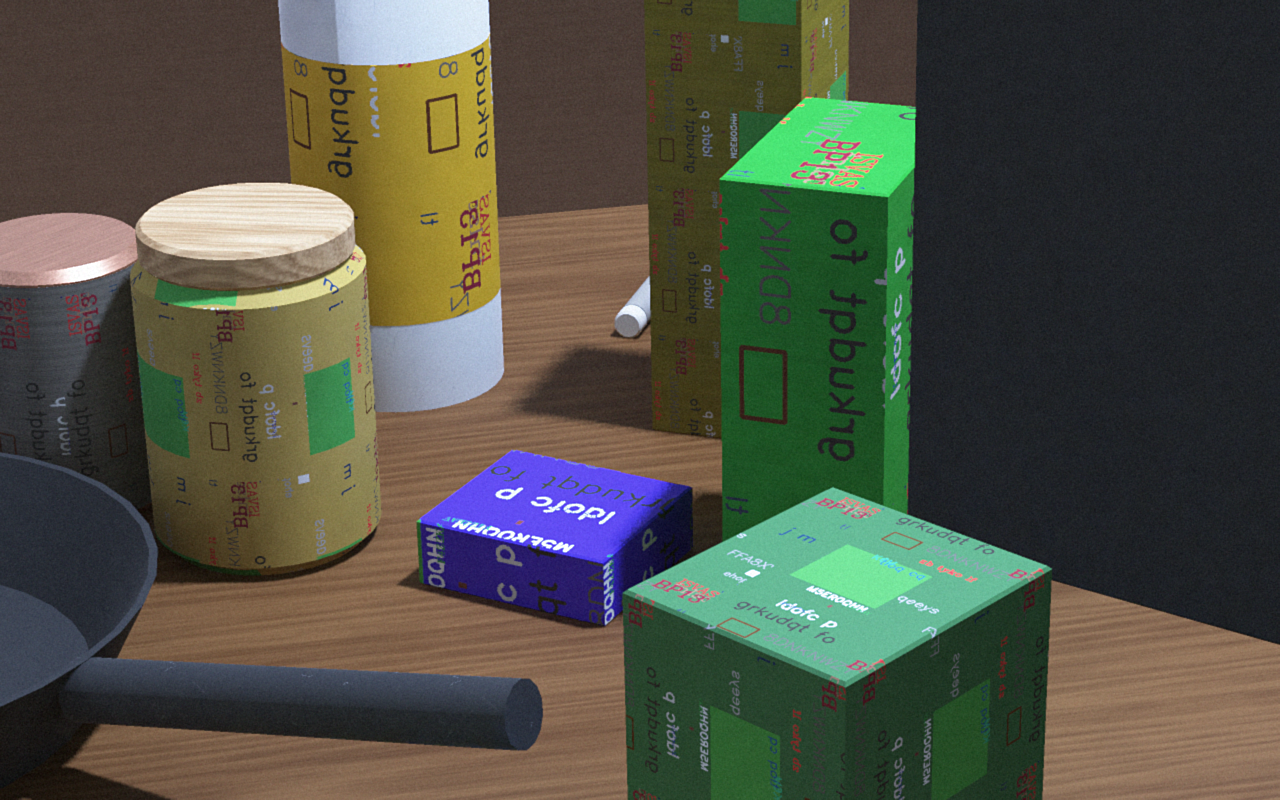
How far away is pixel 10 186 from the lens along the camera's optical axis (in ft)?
13.830

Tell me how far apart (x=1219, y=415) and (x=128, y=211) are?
3423 millimetres

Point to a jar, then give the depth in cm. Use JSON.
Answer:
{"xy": [256, 377], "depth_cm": 104.2}

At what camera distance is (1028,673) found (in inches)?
25.01

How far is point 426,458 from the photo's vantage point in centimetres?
117.6

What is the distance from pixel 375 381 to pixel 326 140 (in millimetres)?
108

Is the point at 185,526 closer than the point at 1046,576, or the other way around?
the point at 1046,576

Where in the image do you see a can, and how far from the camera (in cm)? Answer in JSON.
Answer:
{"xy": [72, 349], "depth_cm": 108.5}

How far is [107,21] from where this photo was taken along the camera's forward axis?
16.512 feet

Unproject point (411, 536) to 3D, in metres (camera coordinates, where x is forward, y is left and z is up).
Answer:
(1.109, 0.089, -0.053)

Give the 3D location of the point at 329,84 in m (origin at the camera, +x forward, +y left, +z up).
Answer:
(1.167, 0.128, 0.130)

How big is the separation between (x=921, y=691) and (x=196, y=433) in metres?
0.505

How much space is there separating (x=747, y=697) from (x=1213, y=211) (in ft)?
0.852

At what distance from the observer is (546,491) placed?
1.081m

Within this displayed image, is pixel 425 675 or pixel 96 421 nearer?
pixel 425 675

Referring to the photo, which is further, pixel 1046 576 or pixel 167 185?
pixel 167 185

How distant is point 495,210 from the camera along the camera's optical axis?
1.224 m

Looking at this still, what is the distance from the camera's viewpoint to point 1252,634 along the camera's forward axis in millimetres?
832

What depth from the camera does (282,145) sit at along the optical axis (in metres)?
4.368
